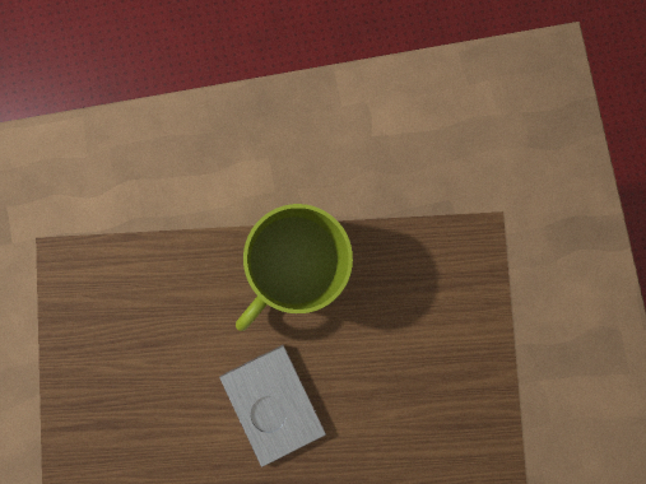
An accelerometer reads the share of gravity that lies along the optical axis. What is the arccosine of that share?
5°
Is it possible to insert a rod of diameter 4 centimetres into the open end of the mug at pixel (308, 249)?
Yes
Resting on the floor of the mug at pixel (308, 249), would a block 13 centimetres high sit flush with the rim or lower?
No
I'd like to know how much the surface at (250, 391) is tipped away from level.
0°
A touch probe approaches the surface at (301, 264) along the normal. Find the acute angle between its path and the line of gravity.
0°
